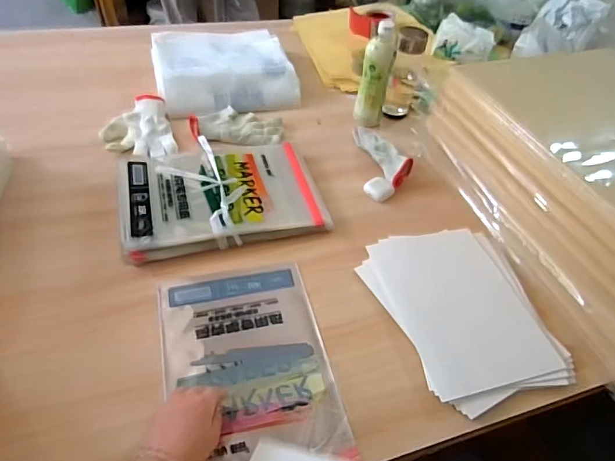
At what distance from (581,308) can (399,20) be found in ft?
3.038

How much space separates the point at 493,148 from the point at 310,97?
1.633 feet

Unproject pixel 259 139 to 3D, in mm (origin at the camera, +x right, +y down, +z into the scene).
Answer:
(-97, -184, 912)

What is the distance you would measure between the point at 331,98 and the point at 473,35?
42.7 cm

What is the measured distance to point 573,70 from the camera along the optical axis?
3.325ft

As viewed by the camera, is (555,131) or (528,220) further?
(555,131)

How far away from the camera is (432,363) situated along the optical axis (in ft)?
1.992

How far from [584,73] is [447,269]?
64.9cm

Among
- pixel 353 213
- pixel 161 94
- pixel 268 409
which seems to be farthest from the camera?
pixel 161 94

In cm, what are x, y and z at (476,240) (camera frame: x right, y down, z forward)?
(28.9, 1.6, 76.7)

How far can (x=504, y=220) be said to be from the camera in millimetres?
710

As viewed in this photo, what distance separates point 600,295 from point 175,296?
58.6 centimetres

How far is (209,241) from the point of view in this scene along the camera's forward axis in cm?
71.0

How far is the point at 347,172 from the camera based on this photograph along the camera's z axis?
2.860 ft

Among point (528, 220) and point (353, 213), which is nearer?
point (528, 220)

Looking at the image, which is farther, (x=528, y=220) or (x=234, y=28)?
(x=234, y=28)

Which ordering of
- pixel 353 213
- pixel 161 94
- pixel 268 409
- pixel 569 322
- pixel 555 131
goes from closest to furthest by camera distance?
pixel 268 409
pixel 569 322
pixel 353 213
pixel 161 94
pixel 555 131

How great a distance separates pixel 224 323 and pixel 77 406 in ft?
0.671

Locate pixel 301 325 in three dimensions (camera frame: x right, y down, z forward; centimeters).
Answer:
(-0.9, 13.5, 63.8)

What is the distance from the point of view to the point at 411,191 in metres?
0.835

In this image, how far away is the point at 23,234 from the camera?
700 millimetres

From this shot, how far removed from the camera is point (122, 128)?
0.888 meters

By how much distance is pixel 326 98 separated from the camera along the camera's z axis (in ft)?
3.509
